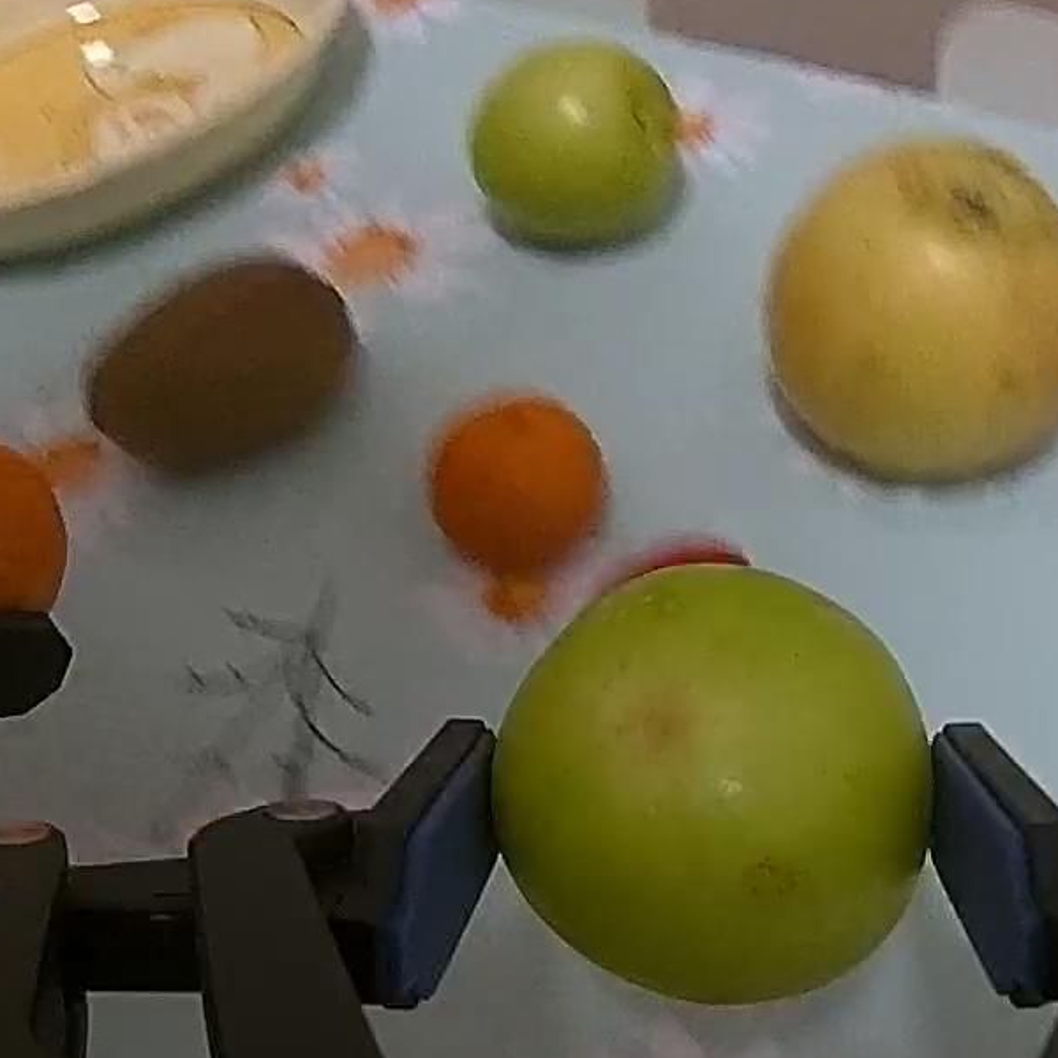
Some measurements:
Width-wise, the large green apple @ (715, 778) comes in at 0.04 meters.
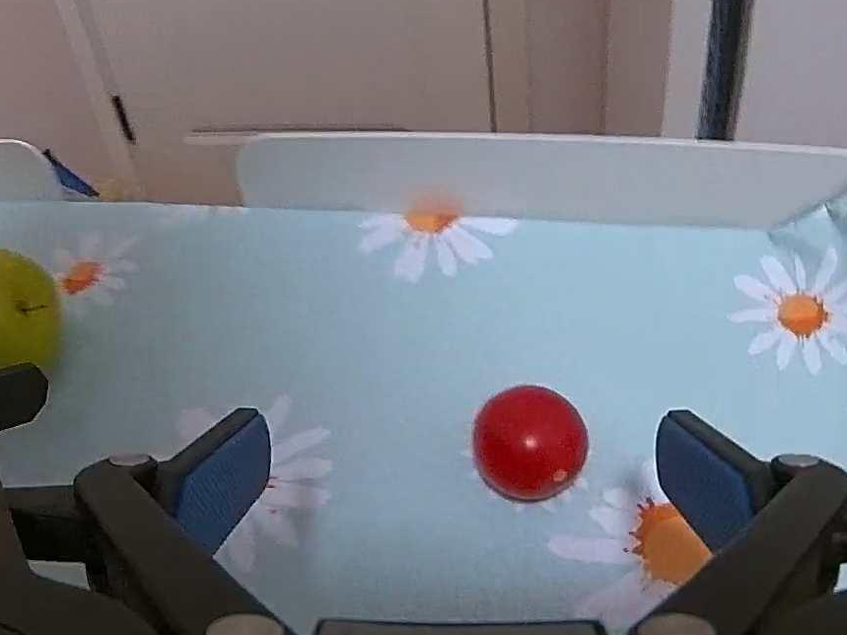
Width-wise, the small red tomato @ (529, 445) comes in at 0.03 meters.
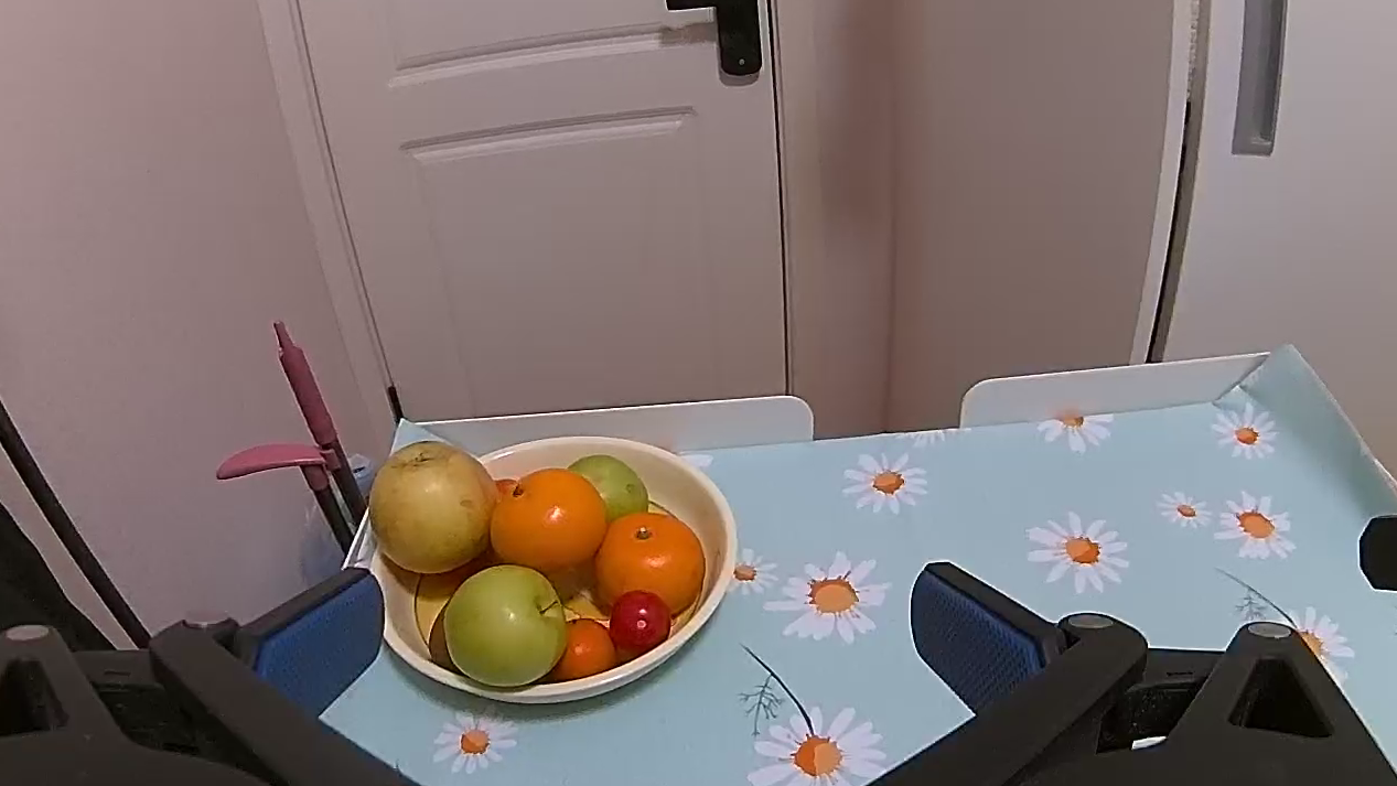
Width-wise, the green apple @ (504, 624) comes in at 0.05 meters.
